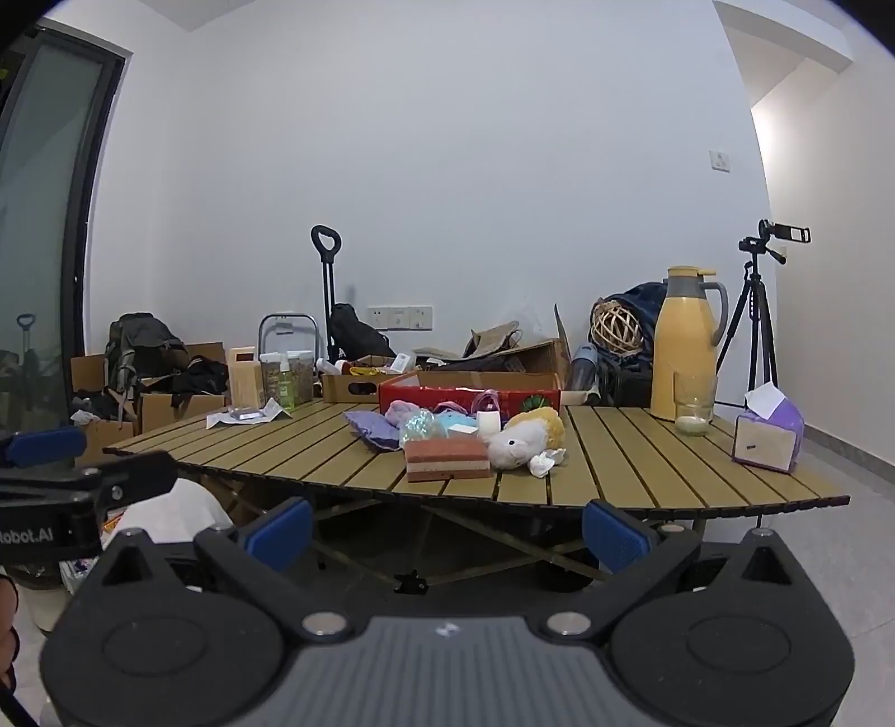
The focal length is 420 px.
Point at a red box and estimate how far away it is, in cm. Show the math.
Position in the image: (424, 390)
Endpoints: (378, 392), (559, 397)
Size in pixels = √((559 − 378)² + (397 − 392)²) = 181 px
Real size ≈ 31.9 cm
Depth = focal length × real size ÷ size in pixels = 420 × 31.9 ÷ 181 = 74.0 cm
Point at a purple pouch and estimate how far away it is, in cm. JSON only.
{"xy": [371, 425], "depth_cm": 61.5}
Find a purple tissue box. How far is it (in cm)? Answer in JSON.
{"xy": [769, 443], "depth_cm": 44.3}
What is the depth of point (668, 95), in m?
1.137
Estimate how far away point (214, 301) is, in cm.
164.0
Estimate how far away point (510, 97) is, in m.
1.268
